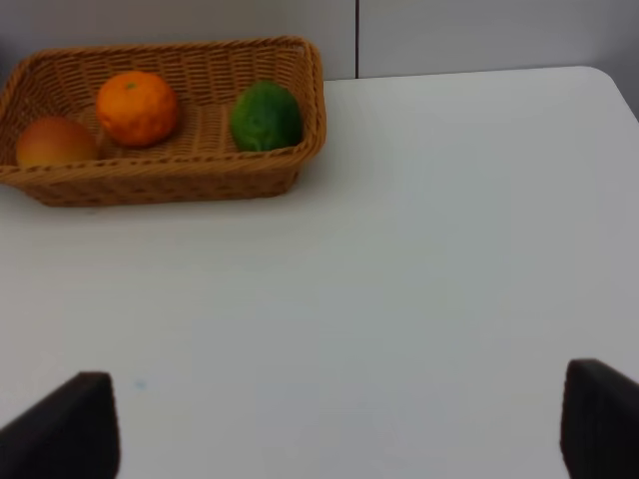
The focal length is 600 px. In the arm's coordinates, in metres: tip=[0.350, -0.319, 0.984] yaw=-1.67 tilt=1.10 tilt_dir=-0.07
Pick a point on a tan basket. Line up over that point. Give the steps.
Tan basket: pixel (198, 164)
Going straight down, the gripper lands: below the image
Gap right in the image ~ -0.110 m
Gap up in the image ~ 0.304 m
Image right, in the arm's axes = (cos(yaw), sin(yaw)) = (cos(-1.67), sin(-1.67)) = (-0.099, -0.995)
Image up, in the arm's axes = (-sin(yaw), cos(yaw)) = (0.995, -0.099)
Move = gap right * image right + gap up * image up = -0.110 * (-0.099, -0.995) + 0.304 * (0.995, -0.099) = (0.313, 0.079) m
Goal = tip + move = (0.350, -0.319) + (0.313, 0.079) = (0.663, -0.240) m
Length of the move = sqrt(0.313**2 + 0.079**2) = 0.323 m
Lined up before moving (within 0.02 m)? 0.323 >= 0.02, so no
